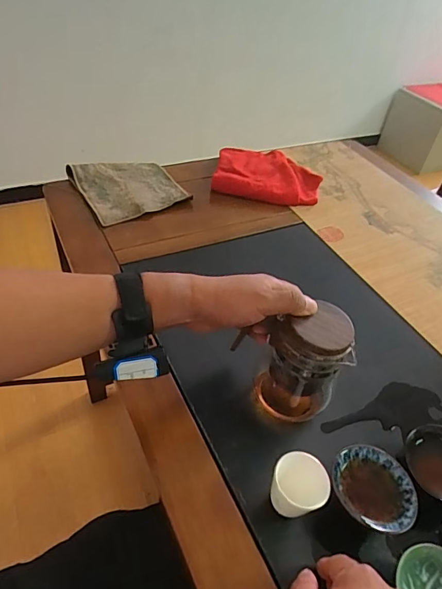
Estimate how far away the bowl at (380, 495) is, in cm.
42.8
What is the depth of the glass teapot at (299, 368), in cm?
47.4
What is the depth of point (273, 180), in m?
0.85
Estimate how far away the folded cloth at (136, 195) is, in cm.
78.6
